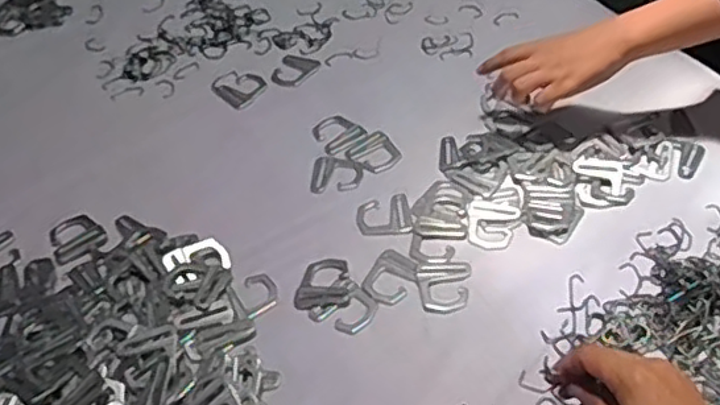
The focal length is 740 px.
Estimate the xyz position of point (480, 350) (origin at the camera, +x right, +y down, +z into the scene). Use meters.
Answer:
(0.100, 0.121, 0.593)

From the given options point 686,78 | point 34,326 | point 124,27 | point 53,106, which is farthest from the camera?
point 124,27

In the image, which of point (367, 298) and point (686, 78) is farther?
point (686, 78)

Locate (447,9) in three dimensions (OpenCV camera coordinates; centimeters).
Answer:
(11.5, -24.7, 95.0)

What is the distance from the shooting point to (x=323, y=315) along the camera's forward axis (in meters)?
0.639

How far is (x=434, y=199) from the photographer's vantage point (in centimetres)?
71.5

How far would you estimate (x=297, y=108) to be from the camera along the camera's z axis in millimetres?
848

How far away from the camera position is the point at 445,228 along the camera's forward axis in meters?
0.689

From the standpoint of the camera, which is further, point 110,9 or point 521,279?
point 110,9

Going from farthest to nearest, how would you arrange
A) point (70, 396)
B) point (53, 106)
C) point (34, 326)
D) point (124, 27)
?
point (124, 27)
point (53, 106)
point (34, 326)
point (70, 396)

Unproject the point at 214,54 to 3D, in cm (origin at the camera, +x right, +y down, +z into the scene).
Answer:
(-17.2, -17.9, 93.9)

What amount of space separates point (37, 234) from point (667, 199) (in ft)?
1.997

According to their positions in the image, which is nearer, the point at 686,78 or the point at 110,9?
the point at 686,78

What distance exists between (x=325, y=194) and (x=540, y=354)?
0.276 m

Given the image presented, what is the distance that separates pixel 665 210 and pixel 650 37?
163 millimetres

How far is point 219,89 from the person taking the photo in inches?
35.00

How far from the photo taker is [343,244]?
69.3 cm

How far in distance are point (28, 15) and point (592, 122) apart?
75.7cm

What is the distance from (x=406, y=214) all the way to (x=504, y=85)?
0.163m

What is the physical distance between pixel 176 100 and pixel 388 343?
42.4 cm

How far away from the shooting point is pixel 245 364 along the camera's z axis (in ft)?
1.997

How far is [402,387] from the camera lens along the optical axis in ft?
1.908

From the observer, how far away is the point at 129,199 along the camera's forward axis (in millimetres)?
776
